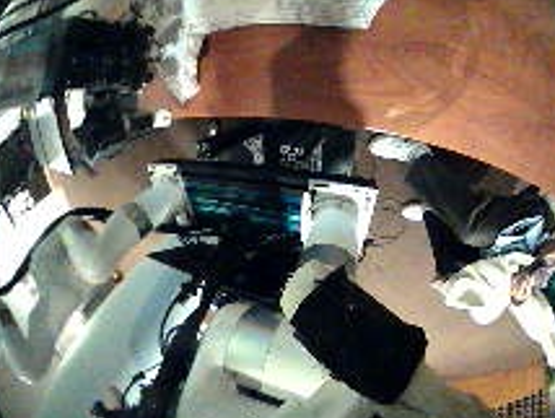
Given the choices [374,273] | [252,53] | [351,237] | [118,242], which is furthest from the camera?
[374,273]

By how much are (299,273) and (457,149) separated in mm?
287

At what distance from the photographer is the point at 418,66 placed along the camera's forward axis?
0.173m

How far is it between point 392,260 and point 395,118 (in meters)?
1.323

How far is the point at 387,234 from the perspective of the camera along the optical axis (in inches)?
44.59

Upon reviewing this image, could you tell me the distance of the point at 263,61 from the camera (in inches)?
9.54

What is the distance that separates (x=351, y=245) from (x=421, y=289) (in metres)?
1.589

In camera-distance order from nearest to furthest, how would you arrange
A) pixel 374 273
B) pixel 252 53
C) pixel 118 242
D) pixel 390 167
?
pixel 252 53
pixel 118 242
pixel 390 167
pixel 374 273

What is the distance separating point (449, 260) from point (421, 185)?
30.0 cm

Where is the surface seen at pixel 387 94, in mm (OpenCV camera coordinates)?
(139, -151, 210)

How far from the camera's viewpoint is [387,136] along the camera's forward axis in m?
0.753

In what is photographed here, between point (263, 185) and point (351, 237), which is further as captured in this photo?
point (263, 185)

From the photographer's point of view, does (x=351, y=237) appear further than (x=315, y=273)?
Yes

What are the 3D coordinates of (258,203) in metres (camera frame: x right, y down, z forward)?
(-0.046, -0.012, 0.458)

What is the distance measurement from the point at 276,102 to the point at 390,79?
161 millimetres

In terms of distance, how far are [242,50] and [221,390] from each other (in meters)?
0.428

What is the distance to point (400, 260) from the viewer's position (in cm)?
122.0

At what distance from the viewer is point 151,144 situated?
4.782 ft

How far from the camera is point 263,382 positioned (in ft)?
0.486

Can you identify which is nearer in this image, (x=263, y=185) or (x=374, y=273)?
(x=263, y=185)

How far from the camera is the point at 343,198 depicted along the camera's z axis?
0.363 m

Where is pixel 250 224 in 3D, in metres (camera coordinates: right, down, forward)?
(-0.071, 0.040, 0.503)

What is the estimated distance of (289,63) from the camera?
0.768 ft
